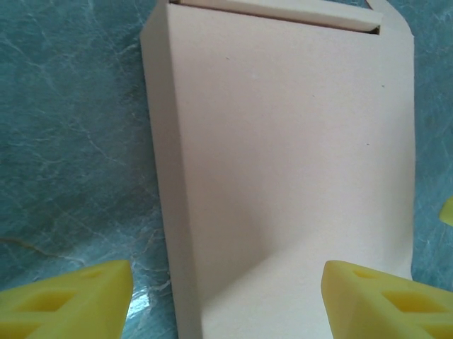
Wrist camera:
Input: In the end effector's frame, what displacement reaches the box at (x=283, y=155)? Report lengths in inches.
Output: Right: 0.8 inches, then up: 1.2 inches, then forward: 1.1 inches.
